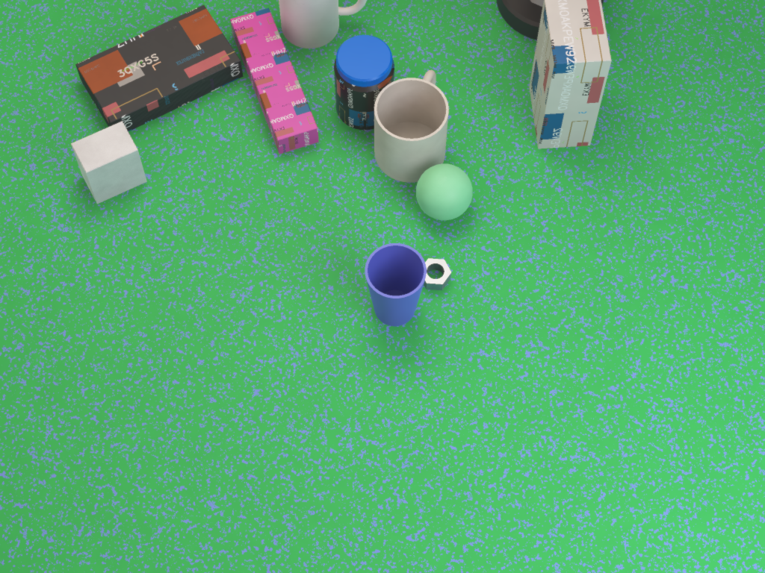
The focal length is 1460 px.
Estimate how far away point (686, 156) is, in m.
1.777
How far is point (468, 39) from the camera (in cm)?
185.1
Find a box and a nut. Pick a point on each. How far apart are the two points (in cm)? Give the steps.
Box: pixel (274, 80), depth ≈ 178.3 cm
Nut: pixel (440, 281), depth ≈ 168.3 cm
Gap in the image plane ≈ 31.6 cm
Depth gap = 178.3 - 168.3 = 10.0 cm
Straight-line distance = √(gap in the image plane² + depth gap²) = √(31.6² + 10.0²) = 33.1 cm
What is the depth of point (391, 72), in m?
1.719
